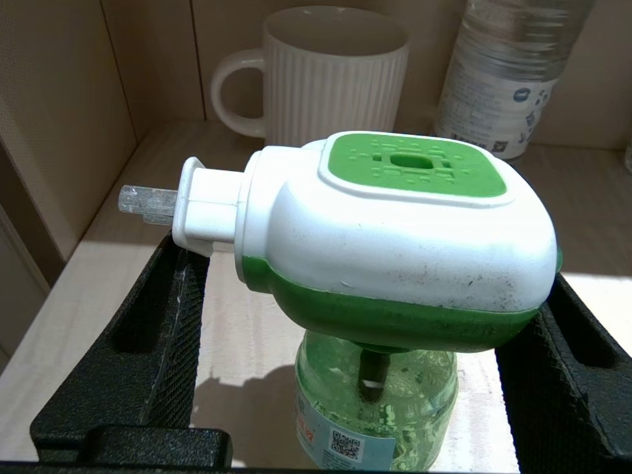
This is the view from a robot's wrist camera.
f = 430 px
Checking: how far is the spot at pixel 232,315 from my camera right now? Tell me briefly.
About 0.223 m from the camera.
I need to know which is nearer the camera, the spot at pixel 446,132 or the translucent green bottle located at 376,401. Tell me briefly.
The translucent green bottle located at 376,401.
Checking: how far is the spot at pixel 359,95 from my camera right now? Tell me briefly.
It's about 0.251 m away.
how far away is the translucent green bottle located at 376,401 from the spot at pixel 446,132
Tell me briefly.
Approximately 0.250 m.
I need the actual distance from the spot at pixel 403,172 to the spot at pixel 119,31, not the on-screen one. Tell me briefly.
Best guess: 0.287 m.
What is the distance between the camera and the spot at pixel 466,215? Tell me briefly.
It's roughly 0.063 m from the lens.
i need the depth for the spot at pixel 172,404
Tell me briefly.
Maybe 0.068 m.
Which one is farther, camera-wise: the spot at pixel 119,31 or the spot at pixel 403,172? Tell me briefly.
The spot at pixel 119,31 is further.
